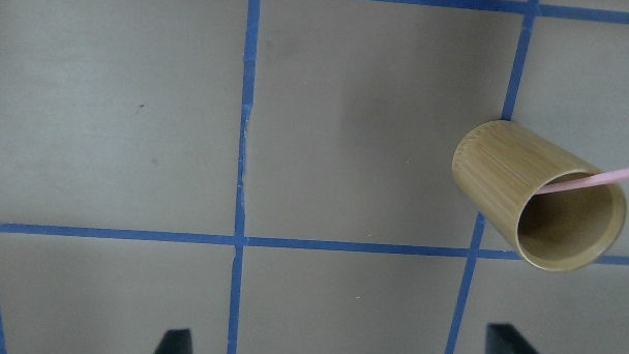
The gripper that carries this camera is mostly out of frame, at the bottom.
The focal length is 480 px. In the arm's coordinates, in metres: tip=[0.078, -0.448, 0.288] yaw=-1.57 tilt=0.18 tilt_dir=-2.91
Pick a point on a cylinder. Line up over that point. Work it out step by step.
Cylinder: at (561, 230)
Where the gripper would land: (301, 139)
Offset right in the picture ≈ 0.204 m
Offset up in the picture ≈ -0.060 m
Picture right, in the arm's axes = (cos(yaw), sin(yaw)) = (cos(-1.57), sin(-1.57)) = (0.001, -1.000)
Picture up, in the arm's axes = (-sin(yaw), cos(yaw)) = (1.000, 0.001)
Move = offset right · picture right + offset up · picture up = 0.204 · (0.001, -1.000) + (-0.060) · (1.000, 0.001) = (-0.060, -0.204) m
Goal = tip + move = (0.078, -0.448) + (-0.060, -0.204) = (0.018, -0.652) m
Length of the move = √((-0.060)² + (-0.204)²) = 0.213 m
Already lined up (within 0.02 m)? 0.213 ≥ 0.02, so no
